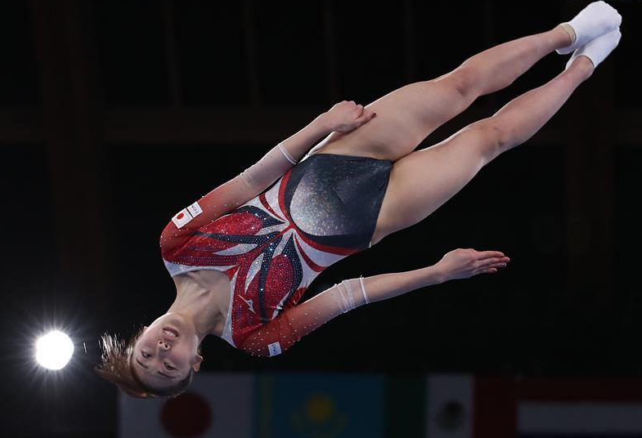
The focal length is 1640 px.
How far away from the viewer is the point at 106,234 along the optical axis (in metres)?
15.5

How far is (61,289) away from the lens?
14.9 metres

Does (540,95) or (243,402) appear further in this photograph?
(243,402)

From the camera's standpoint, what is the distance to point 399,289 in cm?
659

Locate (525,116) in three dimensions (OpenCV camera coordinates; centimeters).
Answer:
(92, -46, 738)

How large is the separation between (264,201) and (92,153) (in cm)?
796

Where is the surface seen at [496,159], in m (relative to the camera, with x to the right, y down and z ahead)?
(1.63, -0.55, 15.28)

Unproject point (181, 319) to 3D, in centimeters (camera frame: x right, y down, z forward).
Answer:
(-57, 41, 672)

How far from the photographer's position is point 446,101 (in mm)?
7196

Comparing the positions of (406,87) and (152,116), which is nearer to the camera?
(406,87)

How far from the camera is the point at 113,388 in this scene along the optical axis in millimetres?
15020

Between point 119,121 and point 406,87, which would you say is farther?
point 119,121

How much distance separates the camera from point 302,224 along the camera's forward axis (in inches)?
279

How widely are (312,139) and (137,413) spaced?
25.4ft

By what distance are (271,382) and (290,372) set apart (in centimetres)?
18

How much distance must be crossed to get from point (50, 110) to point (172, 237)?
7.97 meters

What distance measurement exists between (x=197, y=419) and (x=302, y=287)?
6993mm

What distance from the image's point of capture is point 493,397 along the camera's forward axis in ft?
45.4

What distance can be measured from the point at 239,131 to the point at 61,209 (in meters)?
1.79

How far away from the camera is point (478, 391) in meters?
13.9

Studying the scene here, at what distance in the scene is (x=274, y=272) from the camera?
706cm
